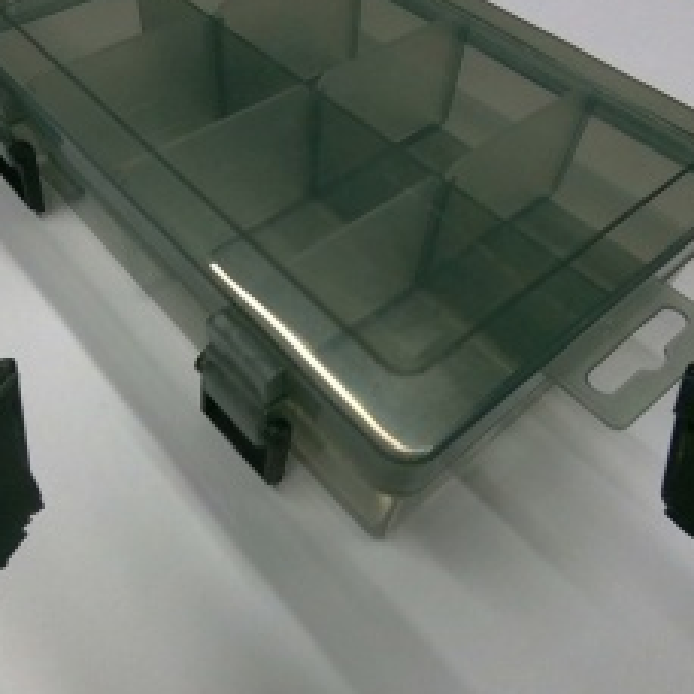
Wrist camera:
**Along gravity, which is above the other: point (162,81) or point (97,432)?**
point (162,81)

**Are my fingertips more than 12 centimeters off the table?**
no

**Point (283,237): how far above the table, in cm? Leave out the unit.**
0.0

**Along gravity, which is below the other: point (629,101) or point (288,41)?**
point (288,41)

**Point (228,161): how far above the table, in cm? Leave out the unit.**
3.1

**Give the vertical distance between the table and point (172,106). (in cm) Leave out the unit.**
1.7

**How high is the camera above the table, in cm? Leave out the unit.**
14.7

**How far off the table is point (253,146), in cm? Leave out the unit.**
3.2

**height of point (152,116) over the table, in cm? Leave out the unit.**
1.6

